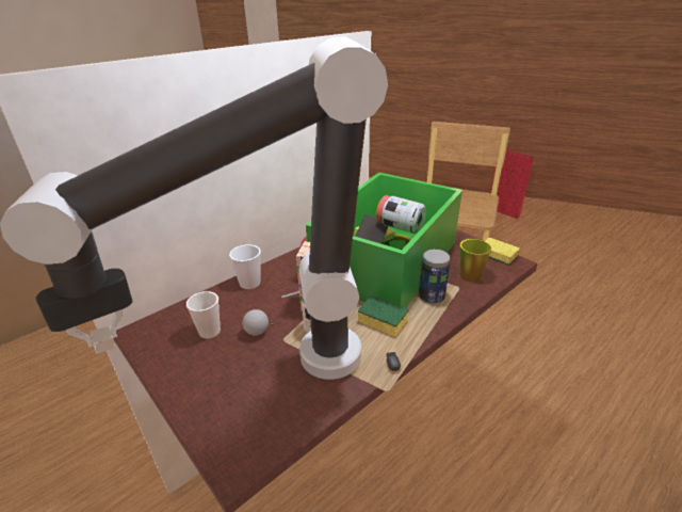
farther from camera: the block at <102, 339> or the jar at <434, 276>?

the jar

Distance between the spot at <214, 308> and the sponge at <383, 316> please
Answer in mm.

367 millimeters

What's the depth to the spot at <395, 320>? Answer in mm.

945 millimeters

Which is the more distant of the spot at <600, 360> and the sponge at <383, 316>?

the spot at <600, 360>

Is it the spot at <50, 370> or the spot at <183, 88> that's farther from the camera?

the spot at <50, 370>

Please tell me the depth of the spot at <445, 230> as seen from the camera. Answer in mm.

1157 millimeters

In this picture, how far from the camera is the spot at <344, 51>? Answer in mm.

544 millimeters

